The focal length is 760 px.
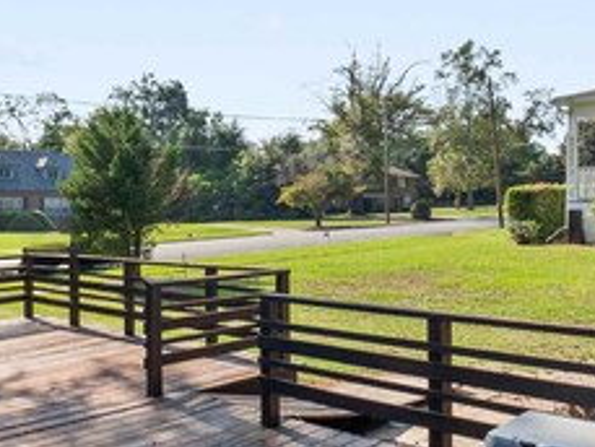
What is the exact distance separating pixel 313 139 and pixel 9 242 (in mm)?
24145

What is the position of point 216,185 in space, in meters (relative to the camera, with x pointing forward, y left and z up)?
(49.49, 5.31, 2.63)

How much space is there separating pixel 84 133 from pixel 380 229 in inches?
742

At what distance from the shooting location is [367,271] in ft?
50.1

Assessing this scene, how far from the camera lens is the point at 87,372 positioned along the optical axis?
710 centimetres

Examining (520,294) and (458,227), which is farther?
(458,227)

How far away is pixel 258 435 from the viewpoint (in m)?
5.32

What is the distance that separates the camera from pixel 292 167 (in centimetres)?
4824

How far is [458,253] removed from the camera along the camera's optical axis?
58.7ft

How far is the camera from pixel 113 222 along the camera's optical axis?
1494cm

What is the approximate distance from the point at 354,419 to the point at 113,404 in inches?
78.0

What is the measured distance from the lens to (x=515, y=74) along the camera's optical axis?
38516mm

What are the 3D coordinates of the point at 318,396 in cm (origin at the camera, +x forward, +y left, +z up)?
(518, -13, -113)

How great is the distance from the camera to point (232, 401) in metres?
6.24

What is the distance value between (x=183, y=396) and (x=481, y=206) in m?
51.5

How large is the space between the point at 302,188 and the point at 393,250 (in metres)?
18.0

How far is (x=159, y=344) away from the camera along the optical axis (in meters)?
6.29

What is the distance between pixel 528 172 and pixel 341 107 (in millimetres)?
15429

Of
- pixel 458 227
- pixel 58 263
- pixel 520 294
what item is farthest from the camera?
pixel 458 227

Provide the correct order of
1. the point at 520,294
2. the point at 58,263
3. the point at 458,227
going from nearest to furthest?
1. the point at 58,263
2. the point at 520,294
3. the point at 458,227

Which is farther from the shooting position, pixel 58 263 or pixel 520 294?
pixel 520 294

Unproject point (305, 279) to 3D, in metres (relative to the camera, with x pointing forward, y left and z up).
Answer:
(14.62, -0.14, -1.01)
